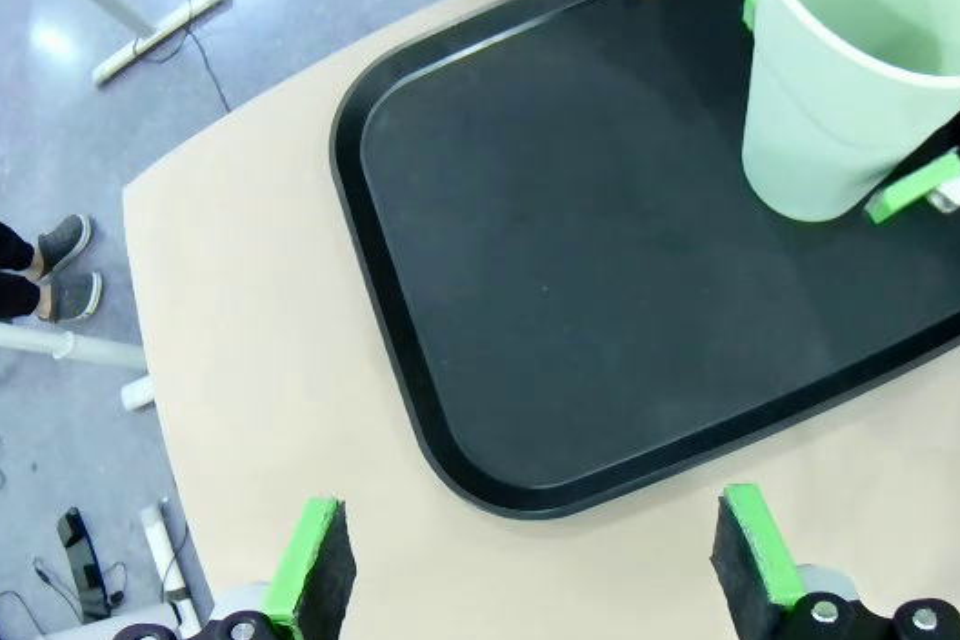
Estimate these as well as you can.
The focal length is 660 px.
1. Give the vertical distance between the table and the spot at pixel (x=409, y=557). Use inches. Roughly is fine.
0
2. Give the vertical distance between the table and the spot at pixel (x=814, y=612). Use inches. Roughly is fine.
8
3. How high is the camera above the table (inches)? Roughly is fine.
12
